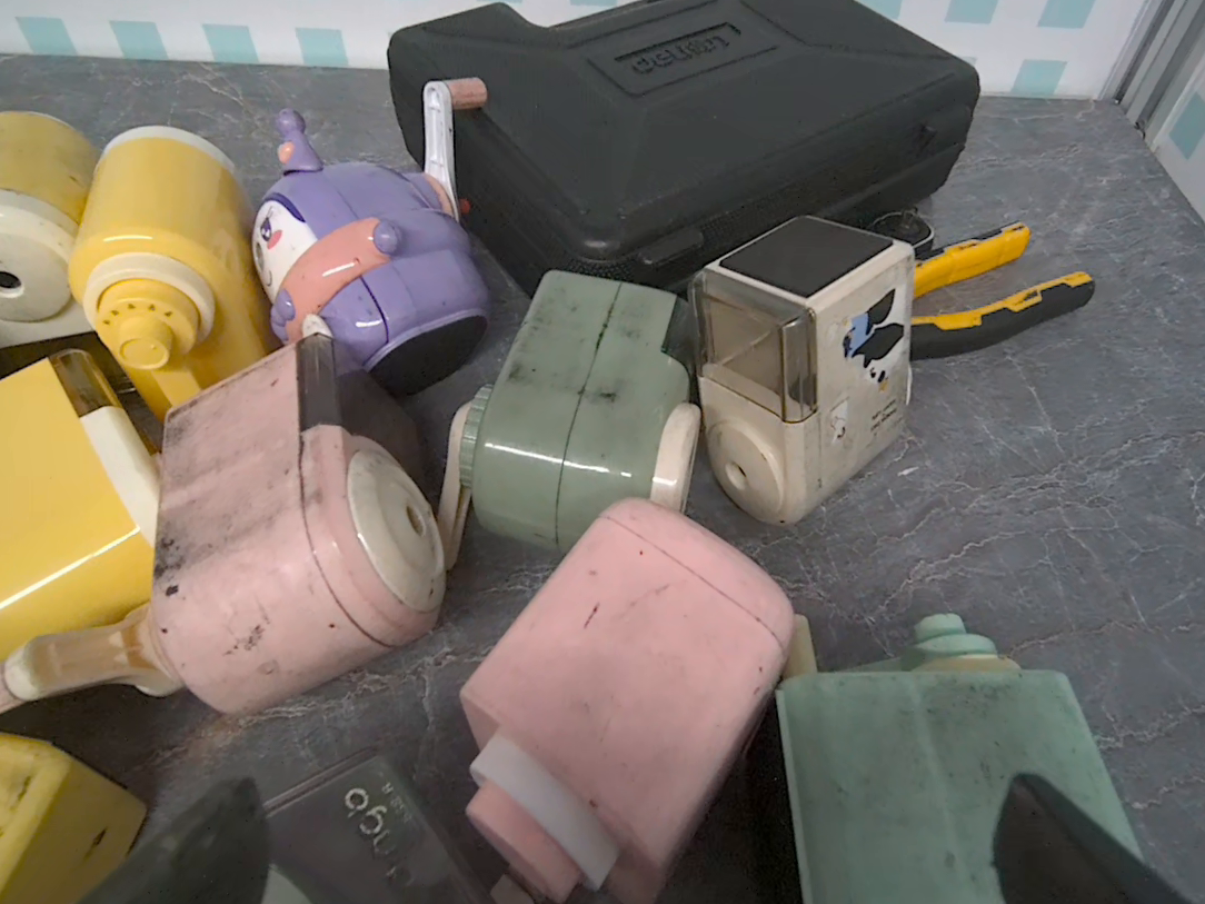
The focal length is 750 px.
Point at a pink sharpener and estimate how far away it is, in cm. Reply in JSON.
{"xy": [623, 665], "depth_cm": 15.8}
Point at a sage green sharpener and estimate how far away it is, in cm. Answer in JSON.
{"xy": [912, 781], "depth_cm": 16.9}
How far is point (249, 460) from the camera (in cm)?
21.0
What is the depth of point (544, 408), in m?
0.23
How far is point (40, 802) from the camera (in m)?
0.17
